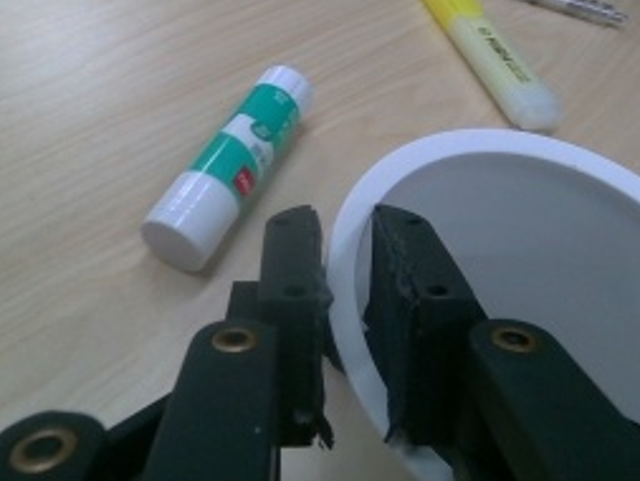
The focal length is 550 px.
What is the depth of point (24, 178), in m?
0.22
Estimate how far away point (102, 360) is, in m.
0.18
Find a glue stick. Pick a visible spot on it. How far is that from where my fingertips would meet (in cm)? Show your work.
Where the fingertips would meet: at (338, 254), depth ≈ 11.4 cm
Glue stick: at (226, 165), depth ≈ 20.1 cm
Forward = object depth − fingertip depth = 20.1 − 11.4 = 8.7 cm
Right of the fingertips ≈ -3.3 cm
Down from the fingertips ≈ -2.7 cm
Distance = √(forward² + right² + down²) = √(8.7² + (-3.3)² + (-2.7)²) = 9.7 cm
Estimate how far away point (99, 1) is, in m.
0.29
